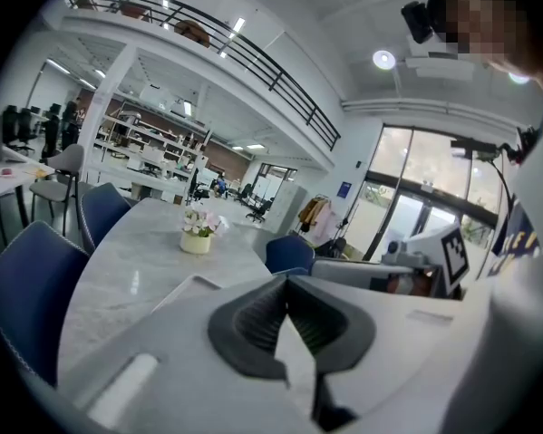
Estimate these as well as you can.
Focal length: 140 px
I need to know: is the spot at pixel (305, 113) nearer the camera than the spot at pixel (301, 188) is?
Yes.

Need to know if the spot at pixel (244, 165) is further from the camera than the spot at pixel (359, 104).
Yes.

how far away is the spot at pixel (244, 165) from the spot at pixel (305, 113)
(Unit: centimeters) Just the number.
395

